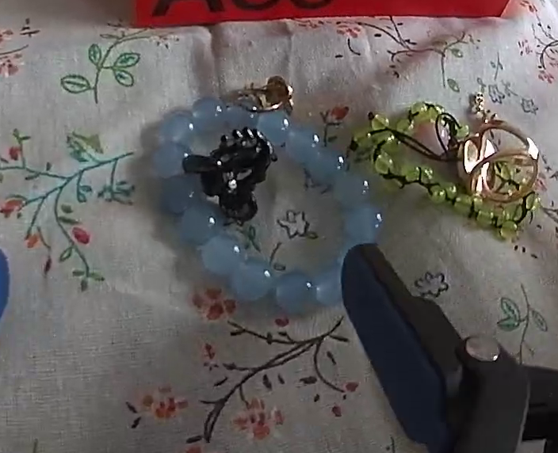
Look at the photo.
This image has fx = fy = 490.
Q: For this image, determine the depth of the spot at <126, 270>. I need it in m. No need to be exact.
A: 0.13 m
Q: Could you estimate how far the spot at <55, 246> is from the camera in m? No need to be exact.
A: 0.12 m
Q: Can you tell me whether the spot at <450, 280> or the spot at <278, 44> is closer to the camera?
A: The spot at <450, 280>
